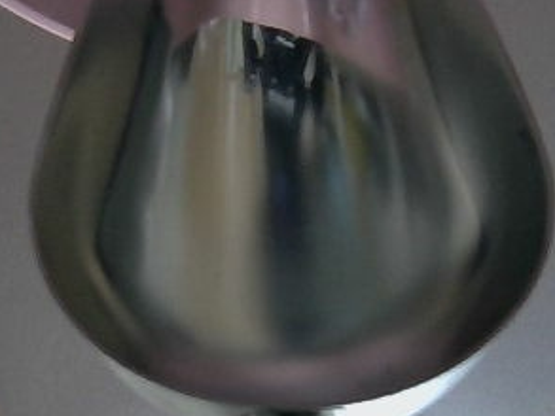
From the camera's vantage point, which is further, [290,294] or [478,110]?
[478,110]

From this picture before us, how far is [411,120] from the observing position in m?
0.13

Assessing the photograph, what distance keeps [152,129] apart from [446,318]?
0.05m

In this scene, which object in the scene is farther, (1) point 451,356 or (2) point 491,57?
(2) point 491,57

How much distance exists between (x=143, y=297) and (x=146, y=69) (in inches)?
1.55

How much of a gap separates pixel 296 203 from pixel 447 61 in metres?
0.04

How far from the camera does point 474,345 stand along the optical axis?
12.2 centimetres

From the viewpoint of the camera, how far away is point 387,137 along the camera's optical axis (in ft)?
0.43

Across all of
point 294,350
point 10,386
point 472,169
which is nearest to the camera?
point 294,350

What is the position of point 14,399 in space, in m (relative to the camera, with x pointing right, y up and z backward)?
(-0.132, -0.096, -0.425)

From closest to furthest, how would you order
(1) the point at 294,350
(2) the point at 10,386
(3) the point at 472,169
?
1. (1) the point at 294,350
2. (3) the point at 472,169
3. (2) the point at 10,386

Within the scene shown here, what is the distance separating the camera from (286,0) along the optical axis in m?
0.14

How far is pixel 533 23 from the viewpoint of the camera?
35.2cm

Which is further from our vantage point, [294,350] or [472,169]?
[472,169]

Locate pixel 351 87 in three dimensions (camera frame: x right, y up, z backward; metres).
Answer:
(0.011, 0.018, -0.134)

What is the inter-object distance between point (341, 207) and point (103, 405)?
13.53 inches

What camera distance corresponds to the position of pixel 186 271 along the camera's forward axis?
4.70 inches

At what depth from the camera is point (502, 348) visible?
0.45 metres

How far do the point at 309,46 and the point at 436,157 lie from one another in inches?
1.03

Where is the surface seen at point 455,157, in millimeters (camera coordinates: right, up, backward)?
(26, 7, -134)

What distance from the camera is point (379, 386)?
11.4 centimetres

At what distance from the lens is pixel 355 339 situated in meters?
0.12

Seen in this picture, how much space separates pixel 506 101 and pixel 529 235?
2.5cm
